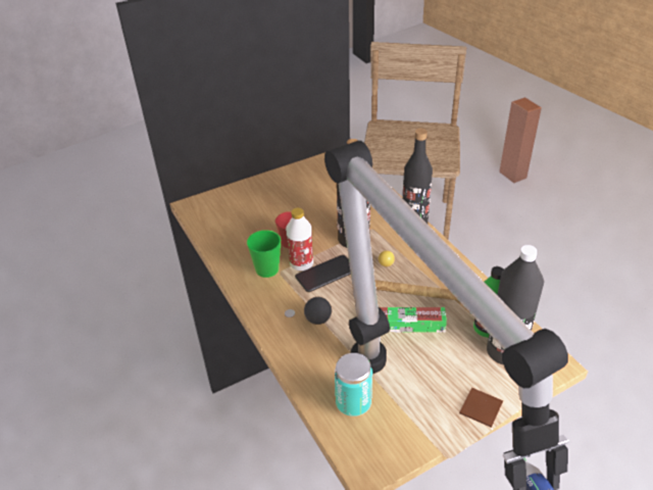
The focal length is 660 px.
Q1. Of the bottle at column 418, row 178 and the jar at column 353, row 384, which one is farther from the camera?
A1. The bottle

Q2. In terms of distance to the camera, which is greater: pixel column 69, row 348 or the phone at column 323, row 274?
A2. Pixel column 69, row 348

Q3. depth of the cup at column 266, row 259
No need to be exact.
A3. 165 centimeters

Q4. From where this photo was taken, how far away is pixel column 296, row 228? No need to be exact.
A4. 163 centimeters

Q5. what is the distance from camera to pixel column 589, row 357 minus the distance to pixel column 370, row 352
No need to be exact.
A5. 118 centimeters

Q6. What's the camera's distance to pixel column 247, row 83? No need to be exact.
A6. 184 centimeters

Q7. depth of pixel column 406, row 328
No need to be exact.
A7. 153 centimeters

